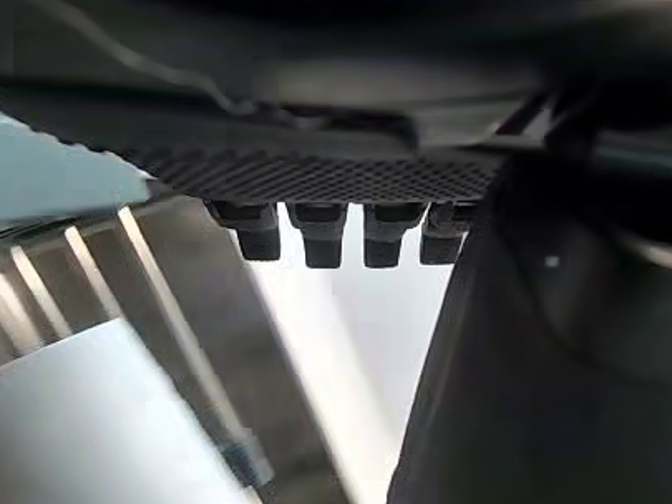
depth to the point at (457,272) ... 6 cm
range delta the point at (404,468) minus the point at (98,58) ... 2 cm
true distance the point at (98,58) to the point at (457,272) ... 4 cm
measured depth of the point at (90,156) ... 22 cm
the point at (276,193) to the point at (90,156) straight line ... 16 cm
the point at (440,83) distance from lens ... 5 cm
